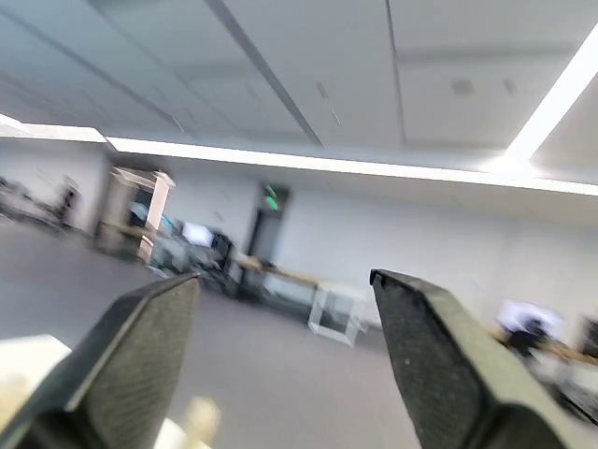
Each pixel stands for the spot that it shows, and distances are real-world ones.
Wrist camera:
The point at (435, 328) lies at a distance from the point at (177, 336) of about 6.9 cm.
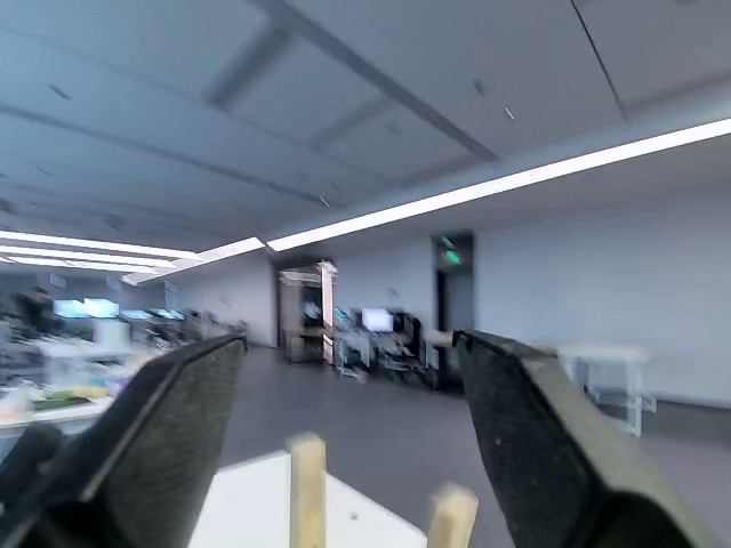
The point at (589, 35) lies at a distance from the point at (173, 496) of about 240.5 cm.
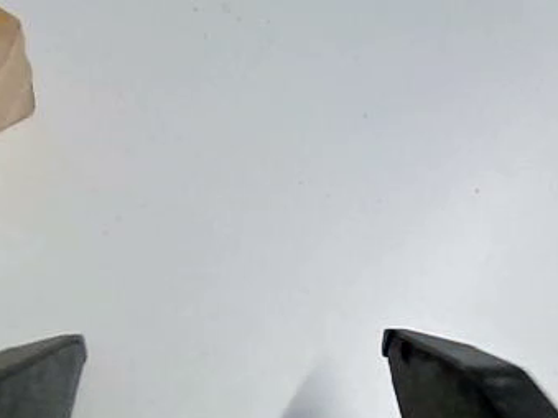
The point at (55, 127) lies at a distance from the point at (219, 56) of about 7.5 cm.
